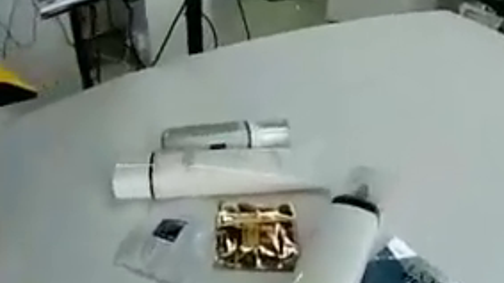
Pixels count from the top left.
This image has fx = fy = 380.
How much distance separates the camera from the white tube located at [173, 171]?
Its depth is about 11.6 in.
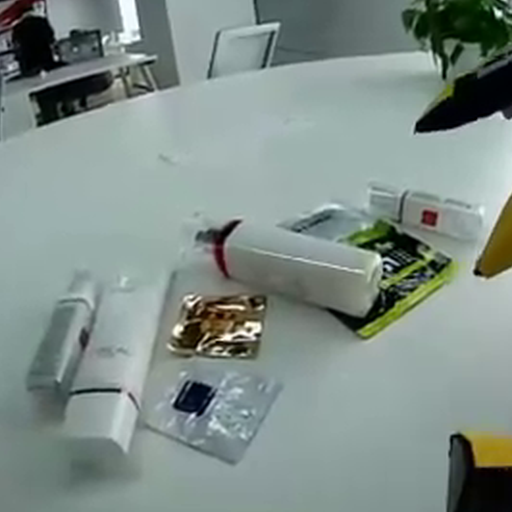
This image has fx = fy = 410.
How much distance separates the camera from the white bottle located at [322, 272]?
Its depth is about 11.0 in.
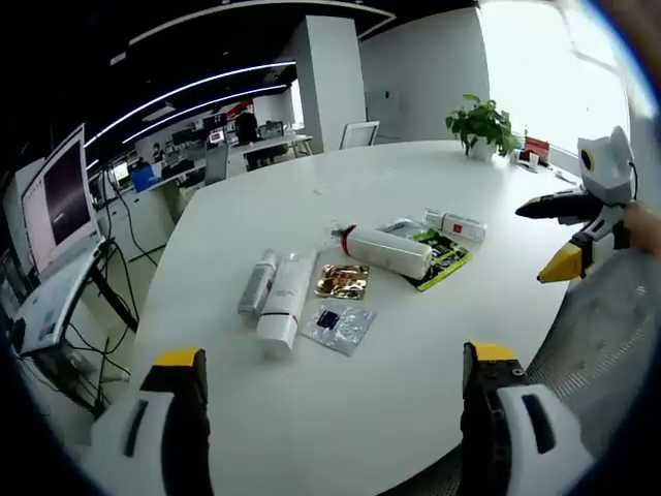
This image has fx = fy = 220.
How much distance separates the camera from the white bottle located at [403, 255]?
Its depth is about 10.7 in.
